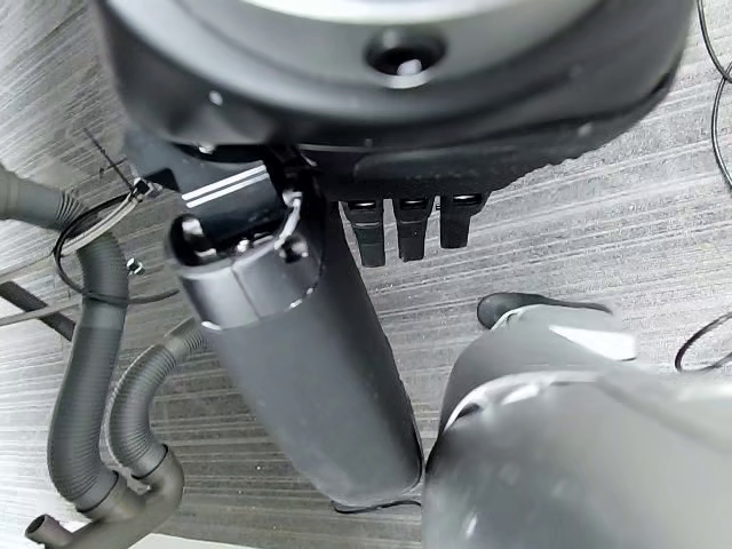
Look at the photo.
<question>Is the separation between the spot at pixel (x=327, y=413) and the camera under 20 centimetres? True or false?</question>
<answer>true</answer>
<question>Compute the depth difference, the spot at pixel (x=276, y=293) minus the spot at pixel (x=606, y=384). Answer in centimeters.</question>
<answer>About -5.9 centimetres.</answer>
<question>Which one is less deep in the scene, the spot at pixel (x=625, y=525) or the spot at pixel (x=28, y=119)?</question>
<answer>The spot at pixel (x=625, y=525) is nearer.</answer>
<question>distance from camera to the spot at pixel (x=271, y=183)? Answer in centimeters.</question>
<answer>Somewhere near 6.5 centimetres.</answer>
